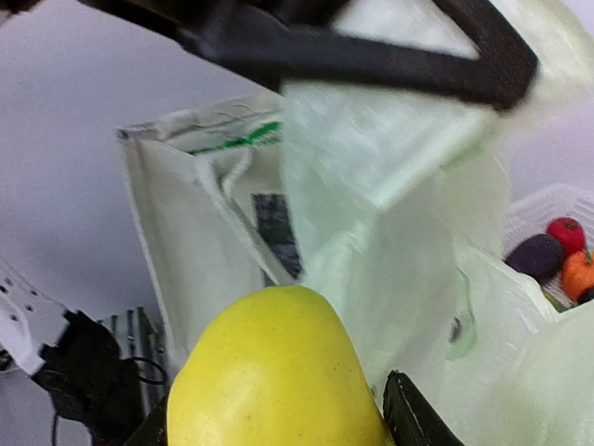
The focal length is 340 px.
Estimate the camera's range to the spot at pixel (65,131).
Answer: 34.2 centimetres
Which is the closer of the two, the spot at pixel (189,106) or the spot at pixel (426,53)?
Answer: the spot at pixel (426,53)
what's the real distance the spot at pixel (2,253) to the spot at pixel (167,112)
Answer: 32.1 centimetres
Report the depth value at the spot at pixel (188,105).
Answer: 39.9 centimetres
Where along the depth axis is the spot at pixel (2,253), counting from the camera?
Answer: 35.6 centimetres
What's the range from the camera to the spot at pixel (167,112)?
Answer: 39.1 centimetres
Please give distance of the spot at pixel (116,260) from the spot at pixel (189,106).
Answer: 24.4 centimetres
